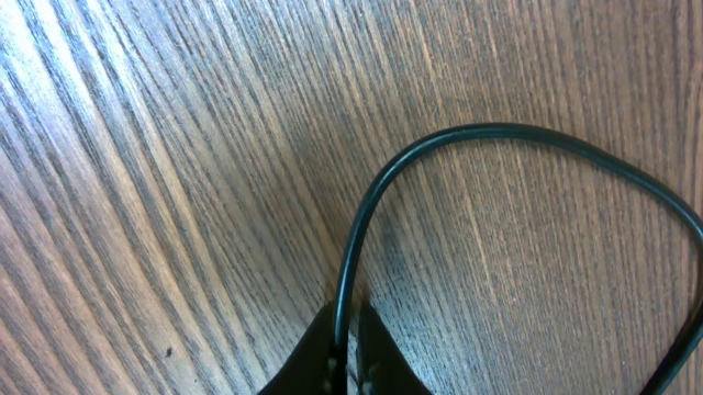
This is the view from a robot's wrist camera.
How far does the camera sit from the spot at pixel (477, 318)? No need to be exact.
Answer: 4 inches.
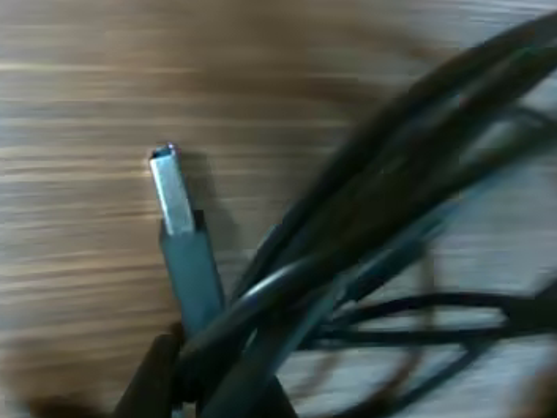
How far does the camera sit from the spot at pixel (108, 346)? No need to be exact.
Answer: 4 inches.
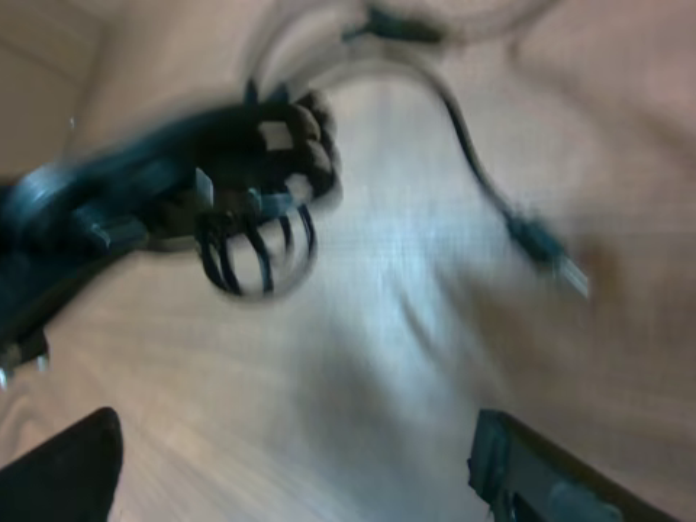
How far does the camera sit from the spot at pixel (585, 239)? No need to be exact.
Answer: 6 inches.
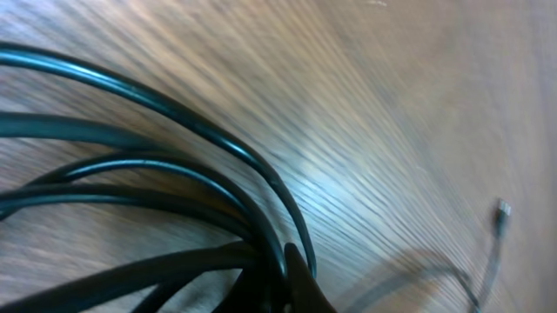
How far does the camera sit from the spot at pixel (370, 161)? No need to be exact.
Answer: 5 inches.
